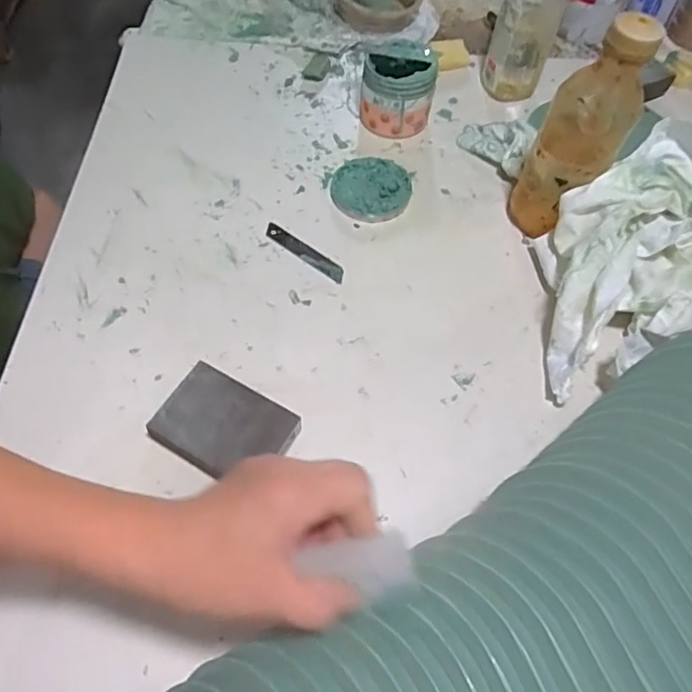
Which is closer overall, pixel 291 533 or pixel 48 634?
pixel 291 533

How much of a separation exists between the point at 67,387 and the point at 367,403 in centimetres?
25.2

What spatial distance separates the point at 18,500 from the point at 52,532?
0.026m

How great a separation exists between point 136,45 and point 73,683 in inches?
28.10

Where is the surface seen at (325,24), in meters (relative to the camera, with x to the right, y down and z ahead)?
(-0.028, -0.440, 0.778)

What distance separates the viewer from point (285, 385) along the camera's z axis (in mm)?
497

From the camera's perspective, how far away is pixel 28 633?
0.378 m

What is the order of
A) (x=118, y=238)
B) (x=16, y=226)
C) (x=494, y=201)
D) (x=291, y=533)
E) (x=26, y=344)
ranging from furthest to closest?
(x=16, y=226), (x=494, y=201), (x=118, y=238), (x=26, y=344), (x=291, y=533)

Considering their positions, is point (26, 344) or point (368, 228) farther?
point (368, 228)

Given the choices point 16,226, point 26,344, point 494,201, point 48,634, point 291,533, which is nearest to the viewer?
point 291,533

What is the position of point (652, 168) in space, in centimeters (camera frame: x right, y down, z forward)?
(27.2, -15.8, 51.8)

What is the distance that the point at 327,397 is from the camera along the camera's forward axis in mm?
491

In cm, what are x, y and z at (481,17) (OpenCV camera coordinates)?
(20.1, -48.7, 84.8)

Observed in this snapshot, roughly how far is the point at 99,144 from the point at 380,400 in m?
0.432

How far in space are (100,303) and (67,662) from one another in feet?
0.947

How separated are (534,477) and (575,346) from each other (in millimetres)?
166

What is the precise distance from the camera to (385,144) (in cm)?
66.2

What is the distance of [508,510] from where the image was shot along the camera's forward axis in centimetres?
35.3

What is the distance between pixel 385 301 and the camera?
54.4 centimetres

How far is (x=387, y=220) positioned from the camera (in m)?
0.595

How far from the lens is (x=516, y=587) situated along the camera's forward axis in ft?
1.036

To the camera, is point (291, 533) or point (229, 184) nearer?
point (291, 533)

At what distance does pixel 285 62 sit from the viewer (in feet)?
2.371
